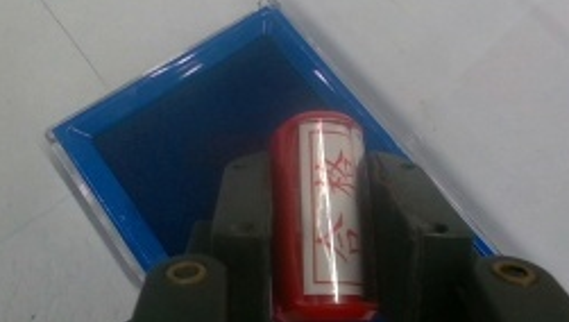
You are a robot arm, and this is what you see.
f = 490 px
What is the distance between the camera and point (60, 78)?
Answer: 17.0 cm
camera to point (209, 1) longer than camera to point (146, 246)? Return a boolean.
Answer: true
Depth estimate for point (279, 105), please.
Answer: 15.7 cm
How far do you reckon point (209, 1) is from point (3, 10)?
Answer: 7.5 cm
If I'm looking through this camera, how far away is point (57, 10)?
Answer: 18.0 cm
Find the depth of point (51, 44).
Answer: 17.4 cm
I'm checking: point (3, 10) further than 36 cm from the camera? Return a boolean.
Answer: false
